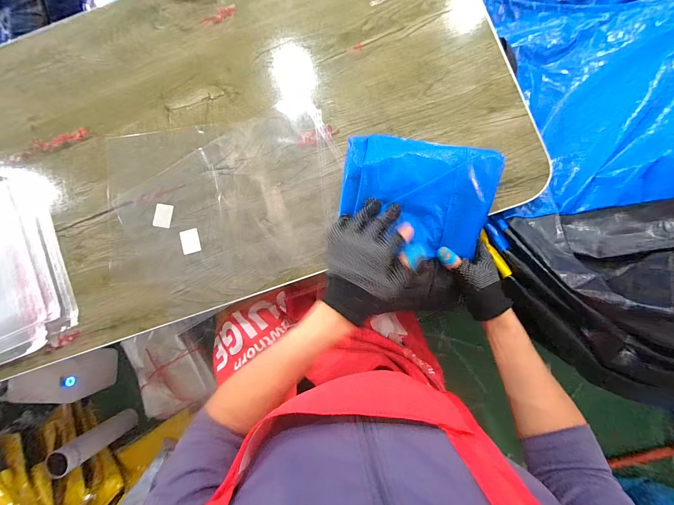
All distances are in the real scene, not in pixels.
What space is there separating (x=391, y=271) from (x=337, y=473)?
19.8 centimetres

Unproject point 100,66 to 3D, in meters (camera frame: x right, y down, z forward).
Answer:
(-0.439, -0.346, 0.534)

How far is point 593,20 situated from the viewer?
551 mm

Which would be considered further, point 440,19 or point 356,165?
point 440,19

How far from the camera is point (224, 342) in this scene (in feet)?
1.70

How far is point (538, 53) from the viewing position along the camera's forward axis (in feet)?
1.77

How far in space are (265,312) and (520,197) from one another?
1.498 feet

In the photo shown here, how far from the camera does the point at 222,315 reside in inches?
20.39

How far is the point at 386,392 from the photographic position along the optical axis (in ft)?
0.98

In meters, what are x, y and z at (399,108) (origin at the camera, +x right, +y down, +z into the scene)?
(0.103, -0.236, 0.472)

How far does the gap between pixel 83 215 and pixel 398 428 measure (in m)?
0.58

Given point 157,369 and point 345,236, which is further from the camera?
point 157,369

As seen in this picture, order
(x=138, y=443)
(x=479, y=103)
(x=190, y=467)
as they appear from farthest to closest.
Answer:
(x=138, y=443), (x=479, y=103), (x=190, y=467)

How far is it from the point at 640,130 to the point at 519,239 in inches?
10.41

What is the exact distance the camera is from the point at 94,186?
499 millimetres

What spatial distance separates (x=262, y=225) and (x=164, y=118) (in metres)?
0.26

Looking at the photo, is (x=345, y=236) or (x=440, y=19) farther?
(x=440, y=19)

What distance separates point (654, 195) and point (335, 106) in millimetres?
505

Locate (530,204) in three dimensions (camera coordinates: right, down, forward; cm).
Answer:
(31.5, -7.7, 46.7)

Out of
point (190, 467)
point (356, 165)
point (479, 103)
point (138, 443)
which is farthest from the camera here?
point (138, 443)

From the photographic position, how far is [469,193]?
38.4 centimetres

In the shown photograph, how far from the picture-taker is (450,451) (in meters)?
0.23

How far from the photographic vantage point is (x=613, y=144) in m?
0.46
